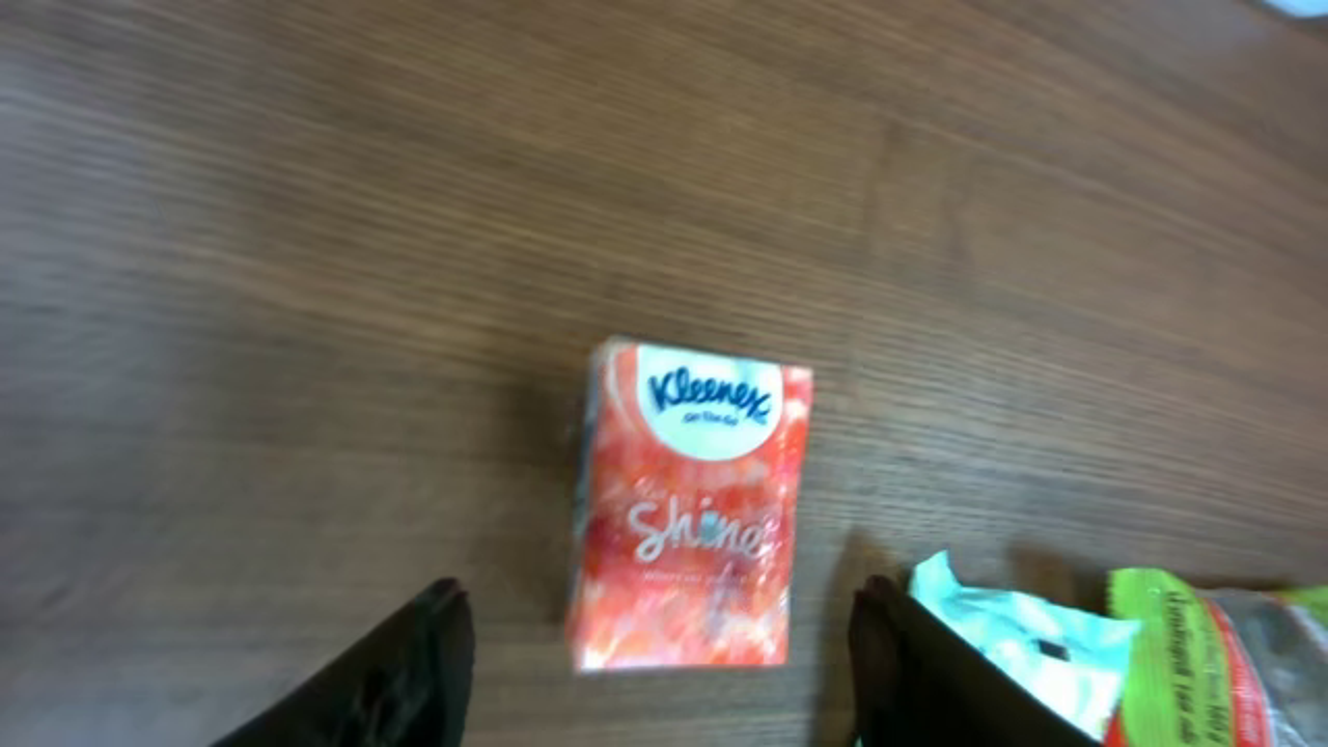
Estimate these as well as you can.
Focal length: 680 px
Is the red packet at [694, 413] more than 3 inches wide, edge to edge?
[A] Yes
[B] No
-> B
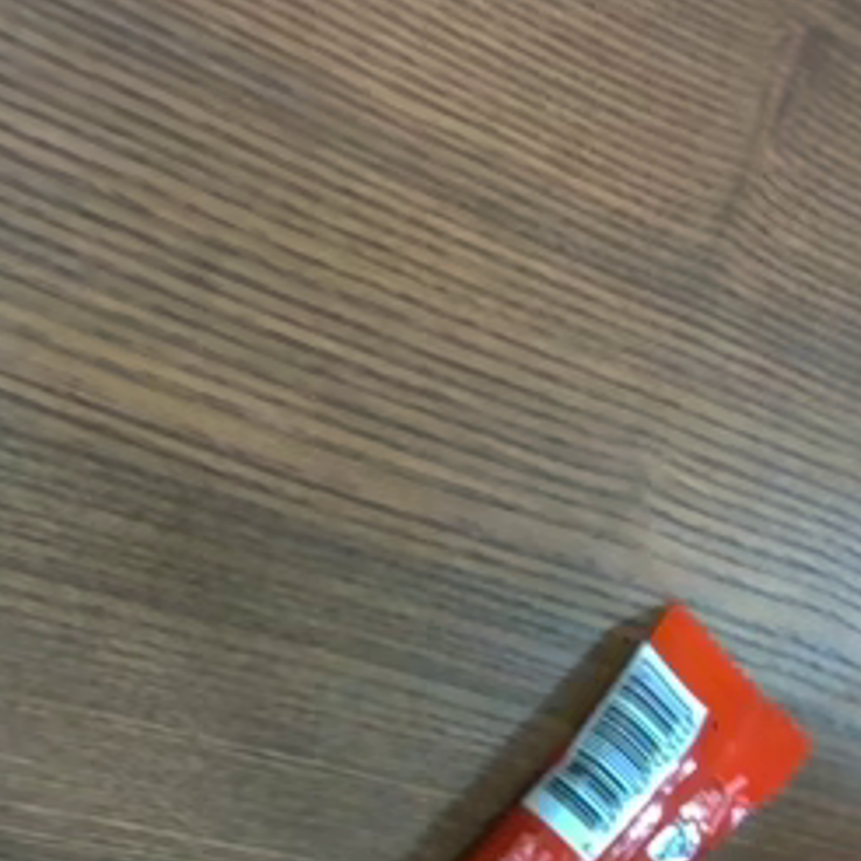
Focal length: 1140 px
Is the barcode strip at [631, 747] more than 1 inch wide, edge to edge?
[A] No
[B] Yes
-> A
